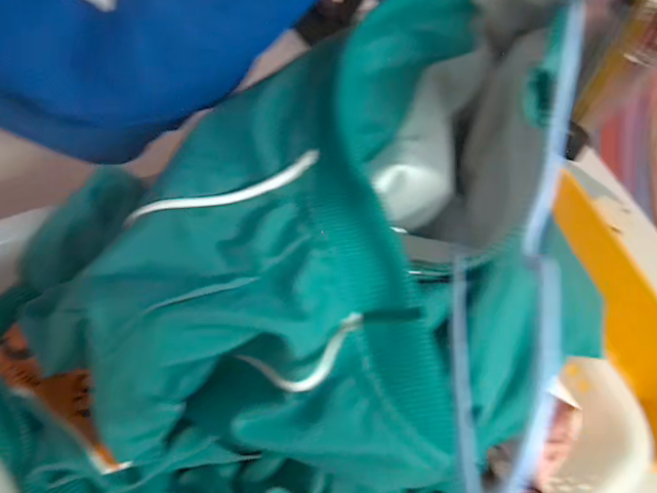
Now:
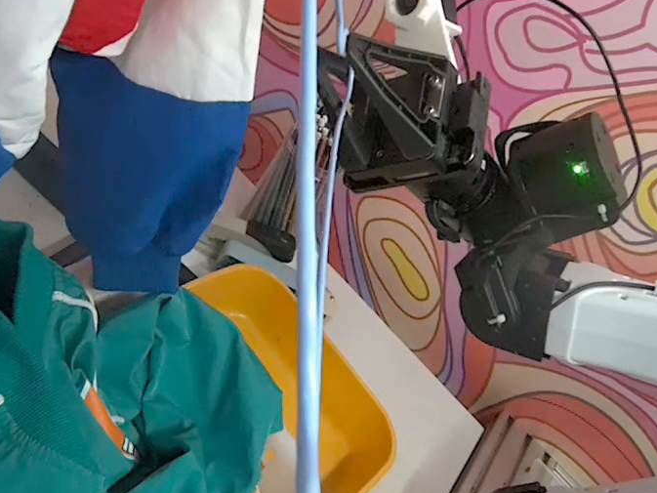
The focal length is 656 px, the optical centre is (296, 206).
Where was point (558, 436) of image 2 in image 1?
out of view
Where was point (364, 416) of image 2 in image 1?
out of view
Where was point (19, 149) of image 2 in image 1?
out of view
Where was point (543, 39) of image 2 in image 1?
out of view
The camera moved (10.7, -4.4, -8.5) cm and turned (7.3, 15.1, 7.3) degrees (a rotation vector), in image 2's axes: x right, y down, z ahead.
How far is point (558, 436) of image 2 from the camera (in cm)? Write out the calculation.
In image 1: out of view, so can't triangulate
Estimated depth ~ 83.8 cm
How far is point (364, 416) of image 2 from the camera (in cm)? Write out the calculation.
In image 1: out of view, so can't triangulate
Estimated depth ~ 65.8 cm
